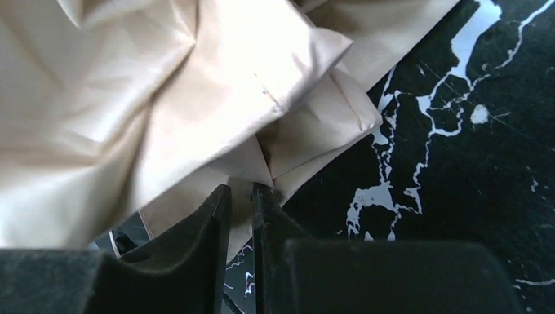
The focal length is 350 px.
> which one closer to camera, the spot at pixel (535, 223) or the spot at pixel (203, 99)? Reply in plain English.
Comparing the spot at pixel (535, 223) with the spot at pixel (203, 99), the nearer to the camera is the spot at pixel (535, 223).
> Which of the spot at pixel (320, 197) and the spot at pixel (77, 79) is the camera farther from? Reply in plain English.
Of the pair the spot at pixel (320, 197) and the spot at pixel (77, 79), the one farther out is the spot at pixel (320, 197).
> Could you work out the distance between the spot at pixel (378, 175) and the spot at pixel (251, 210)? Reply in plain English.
In the real scene, the spot at pixel (378, 175) and the spot at pixel (251, 210) are separated by 57 millimetres, point to point.
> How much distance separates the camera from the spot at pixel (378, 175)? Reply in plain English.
The spot at pixel (378, 175) has a depth from the camera of 114 millimetres.
